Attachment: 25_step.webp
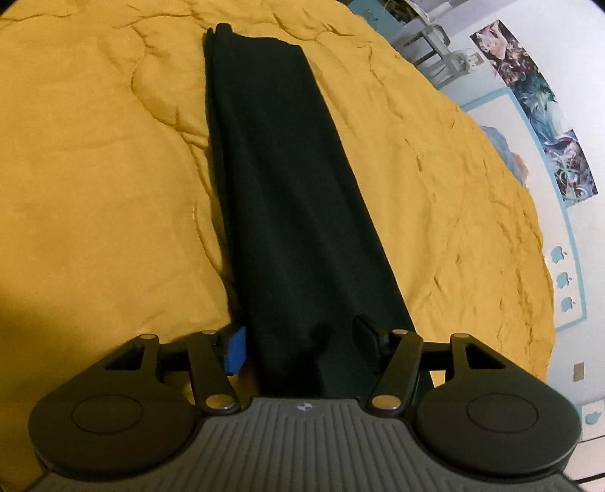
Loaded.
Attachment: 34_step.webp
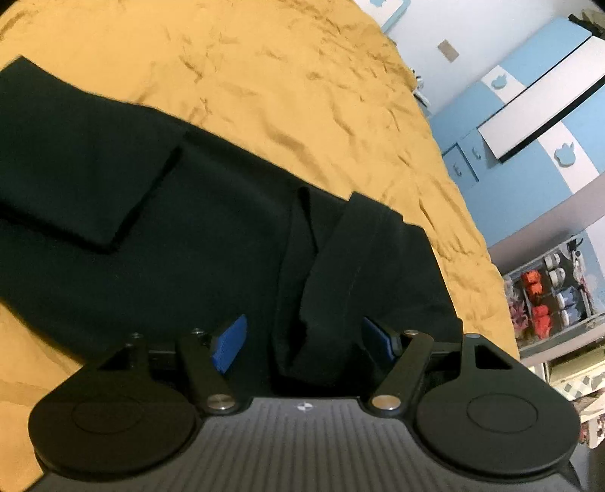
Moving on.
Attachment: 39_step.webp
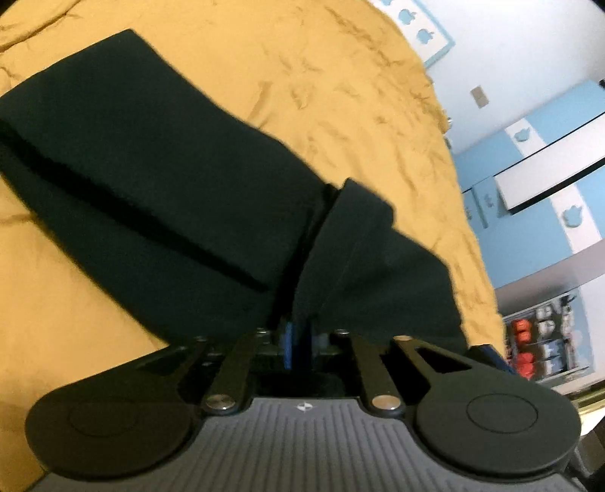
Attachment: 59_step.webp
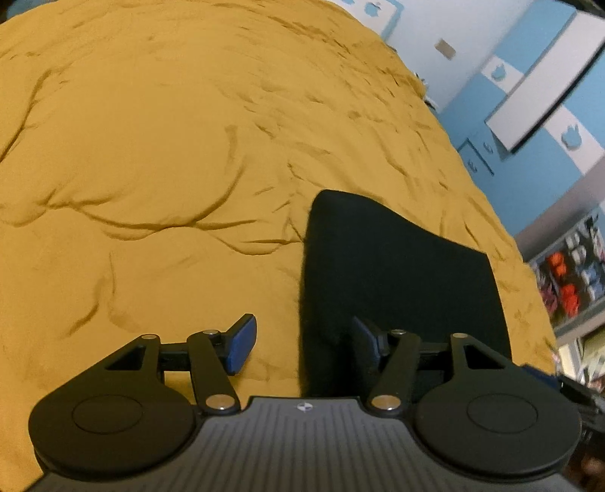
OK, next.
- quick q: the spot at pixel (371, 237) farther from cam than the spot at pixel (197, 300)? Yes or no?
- yes
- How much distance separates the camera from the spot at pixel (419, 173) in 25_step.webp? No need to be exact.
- 37 cm
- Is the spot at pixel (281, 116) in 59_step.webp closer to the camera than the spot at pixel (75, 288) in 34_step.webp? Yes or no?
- no
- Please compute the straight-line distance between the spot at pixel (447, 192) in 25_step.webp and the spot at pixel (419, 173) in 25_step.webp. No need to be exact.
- 13 cm
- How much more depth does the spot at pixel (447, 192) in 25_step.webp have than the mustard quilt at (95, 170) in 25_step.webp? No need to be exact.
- 35 cm
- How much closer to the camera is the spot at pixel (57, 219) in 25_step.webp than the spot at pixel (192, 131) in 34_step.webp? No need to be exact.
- 12 cm
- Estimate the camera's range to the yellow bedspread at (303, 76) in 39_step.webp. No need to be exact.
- 38 cm
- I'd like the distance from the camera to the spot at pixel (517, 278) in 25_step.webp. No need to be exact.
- 88 cm
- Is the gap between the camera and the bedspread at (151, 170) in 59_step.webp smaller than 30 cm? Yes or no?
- yes
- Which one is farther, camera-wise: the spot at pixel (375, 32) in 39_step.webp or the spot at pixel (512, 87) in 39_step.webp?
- the spot at pixel (512, 87) in 39_step.webp
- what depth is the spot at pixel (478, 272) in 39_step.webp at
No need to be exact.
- 49 cm
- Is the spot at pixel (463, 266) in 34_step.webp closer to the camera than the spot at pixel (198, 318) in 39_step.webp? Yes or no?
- no
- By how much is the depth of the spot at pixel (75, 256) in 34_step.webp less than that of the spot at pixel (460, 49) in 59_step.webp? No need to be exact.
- 124 cm
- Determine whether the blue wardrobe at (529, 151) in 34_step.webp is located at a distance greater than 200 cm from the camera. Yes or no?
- no
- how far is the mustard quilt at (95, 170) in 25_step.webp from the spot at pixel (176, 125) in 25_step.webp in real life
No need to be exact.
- 6 cm
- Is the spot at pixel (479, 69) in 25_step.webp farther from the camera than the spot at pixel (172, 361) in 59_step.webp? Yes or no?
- yes
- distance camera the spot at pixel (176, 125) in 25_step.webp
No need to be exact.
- 15 cm
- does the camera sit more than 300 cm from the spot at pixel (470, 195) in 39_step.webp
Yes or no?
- no
